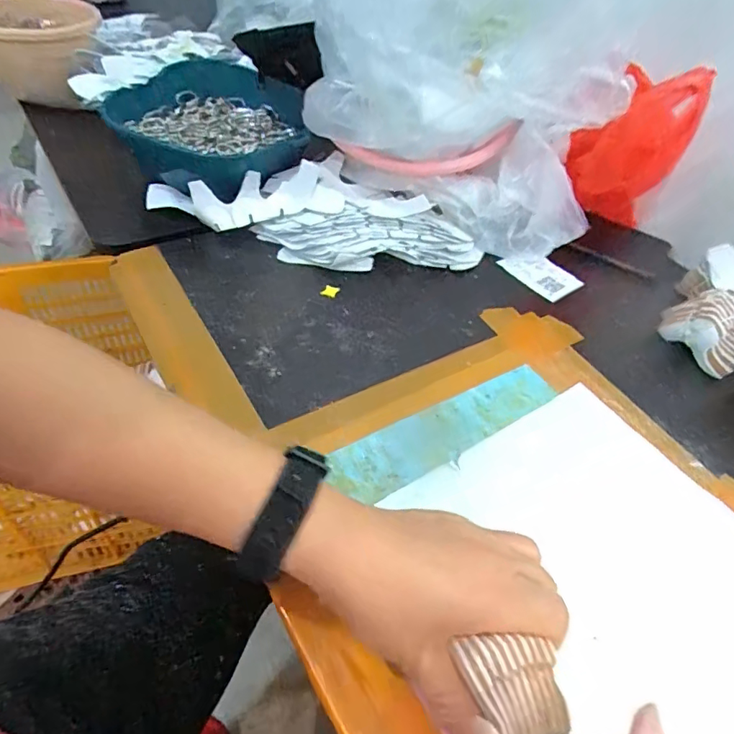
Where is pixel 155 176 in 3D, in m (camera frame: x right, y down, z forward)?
(-0.248, -0.223, 0.594)

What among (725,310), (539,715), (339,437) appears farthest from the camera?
(725,310)

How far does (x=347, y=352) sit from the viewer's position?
463 mm

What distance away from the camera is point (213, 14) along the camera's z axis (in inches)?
34.85

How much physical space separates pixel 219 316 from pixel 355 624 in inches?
12.79

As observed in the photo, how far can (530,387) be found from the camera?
1.514 ft

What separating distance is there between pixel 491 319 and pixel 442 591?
328 mm

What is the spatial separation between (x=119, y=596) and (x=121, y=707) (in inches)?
3.62

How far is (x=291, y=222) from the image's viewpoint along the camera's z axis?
0.550 metres

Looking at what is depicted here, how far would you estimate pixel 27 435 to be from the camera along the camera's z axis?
24.1cm

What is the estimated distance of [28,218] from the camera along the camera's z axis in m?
1.438

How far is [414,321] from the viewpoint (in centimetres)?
50.5

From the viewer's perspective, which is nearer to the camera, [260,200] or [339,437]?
[339,437]

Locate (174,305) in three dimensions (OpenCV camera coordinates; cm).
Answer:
(-19.5, -6.2, 51.1)

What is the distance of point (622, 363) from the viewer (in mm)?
533

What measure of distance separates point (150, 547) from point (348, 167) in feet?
1.542

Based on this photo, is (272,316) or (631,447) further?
(272,316)

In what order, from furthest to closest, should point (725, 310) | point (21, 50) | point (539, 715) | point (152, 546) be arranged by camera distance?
1. point (21, 50)
2. point (152, 546)
3. point (725, 310)
4. point (539, 715)

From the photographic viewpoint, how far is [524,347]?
0.490m

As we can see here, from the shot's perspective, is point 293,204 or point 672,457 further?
point 293,204

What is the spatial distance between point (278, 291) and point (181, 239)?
0.450 feet

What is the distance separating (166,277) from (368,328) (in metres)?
0.209

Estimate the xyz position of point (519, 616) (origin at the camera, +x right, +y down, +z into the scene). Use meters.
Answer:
(0.074, 0.121, 0.245)
